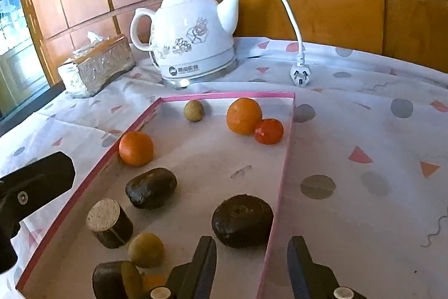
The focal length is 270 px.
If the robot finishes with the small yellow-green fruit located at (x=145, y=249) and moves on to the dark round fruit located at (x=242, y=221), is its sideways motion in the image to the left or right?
right

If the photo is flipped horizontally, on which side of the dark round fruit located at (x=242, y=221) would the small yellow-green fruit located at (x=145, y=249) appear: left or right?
right

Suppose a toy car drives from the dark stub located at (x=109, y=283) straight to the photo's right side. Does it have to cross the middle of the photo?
yes

